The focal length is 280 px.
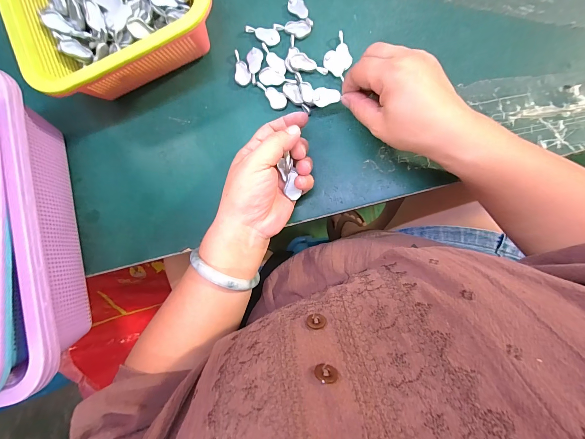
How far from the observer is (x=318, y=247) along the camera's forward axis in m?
0.313

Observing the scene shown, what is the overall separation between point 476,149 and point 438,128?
3.3 centimetres

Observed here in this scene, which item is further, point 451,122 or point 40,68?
point 40,68

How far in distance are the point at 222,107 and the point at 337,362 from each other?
0.944 feet

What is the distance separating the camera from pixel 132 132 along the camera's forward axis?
1.097 ft

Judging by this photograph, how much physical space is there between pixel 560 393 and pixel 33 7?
51.8 cm

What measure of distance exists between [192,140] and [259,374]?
263 mm

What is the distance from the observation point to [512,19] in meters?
0.288

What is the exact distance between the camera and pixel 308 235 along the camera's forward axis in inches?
39.50

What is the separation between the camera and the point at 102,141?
1.108 ft

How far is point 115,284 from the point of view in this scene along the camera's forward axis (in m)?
0.588

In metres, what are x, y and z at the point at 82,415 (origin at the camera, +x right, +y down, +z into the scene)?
(-0.171, 0.159, 0.226)

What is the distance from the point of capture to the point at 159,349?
24.5 centimetres

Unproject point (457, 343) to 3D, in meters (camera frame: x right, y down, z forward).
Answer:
(0.085, 0.064, 0.144)

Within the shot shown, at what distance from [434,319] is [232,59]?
0.329 meters

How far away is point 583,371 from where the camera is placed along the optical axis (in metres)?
0.121

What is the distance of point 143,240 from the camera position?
0.318 metres

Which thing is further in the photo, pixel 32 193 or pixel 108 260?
pixel 108 260

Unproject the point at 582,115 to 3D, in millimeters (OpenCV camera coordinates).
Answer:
(286, -103, 274)

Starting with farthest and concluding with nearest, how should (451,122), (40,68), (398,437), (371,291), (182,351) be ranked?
(40,68) > (182,351) > (451,122) > (371,291) > (398,437)

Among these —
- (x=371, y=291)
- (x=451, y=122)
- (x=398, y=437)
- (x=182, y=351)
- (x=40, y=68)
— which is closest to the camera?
(x=398, y=437)

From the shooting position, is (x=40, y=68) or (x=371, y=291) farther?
(x=40, y=68)

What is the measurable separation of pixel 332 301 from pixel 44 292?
0.814ft
